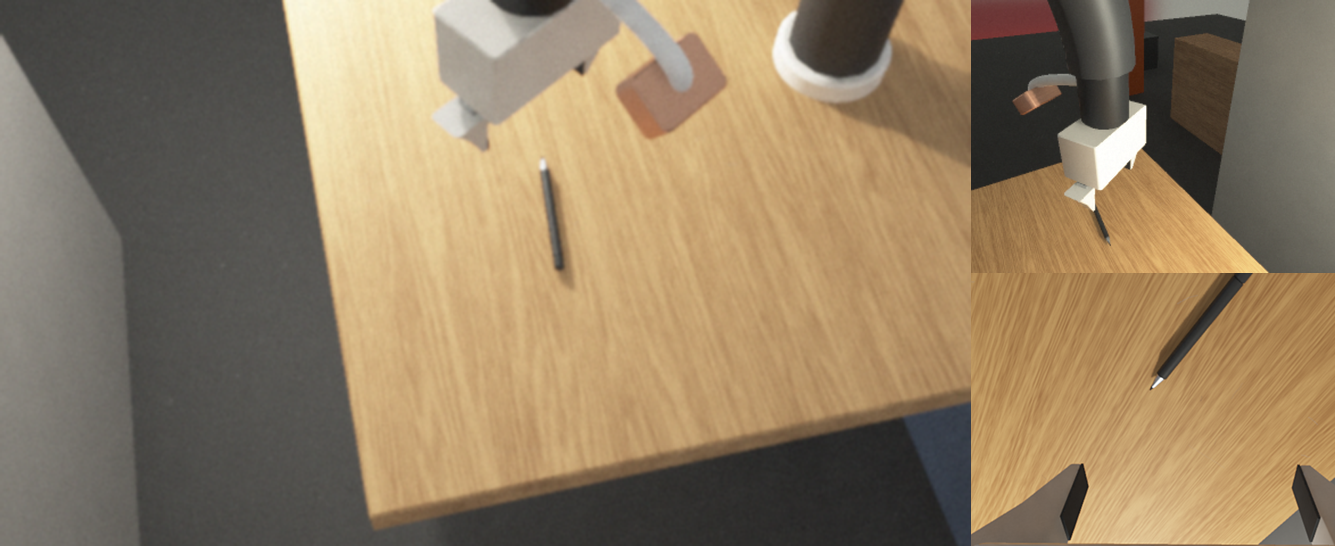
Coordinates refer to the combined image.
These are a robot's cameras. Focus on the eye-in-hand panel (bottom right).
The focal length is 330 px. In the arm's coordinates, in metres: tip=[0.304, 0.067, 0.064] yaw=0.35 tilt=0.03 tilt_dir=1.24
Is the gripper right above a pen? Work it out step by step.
Pen: pixel (1201, 326)
Going straight down, the gripper lands at: (1188, 372)
Offset right in the picture: about 0.008 m
Offset up in the picture: about 0.036 m
Picture right, in the arm's axes = (cos(yaw), sin(yaw)) = (cos(0.35), sin(0.35)) = (0.939, 0.343)
Picture up, in the arm's axes = (-sin(yaw), cos(yaw)) = (-0.343, 0.939)
Move = offset right * picture right + offset up * picture up = 0.008 * (0.939, 0.343) + 0.036 * (-0.343, 0.939) = (-0.005, 0.037) m
Target = tip + move = (0.304, 0.067) + (-0.005, 0.037) = (0.299, 0.104) m
Length of the move = sqrt((-0.005)^2 + 0.037^2) = 0.037 m
Lined up (within 0.02 m)? 0.037 >= 0.02, so no
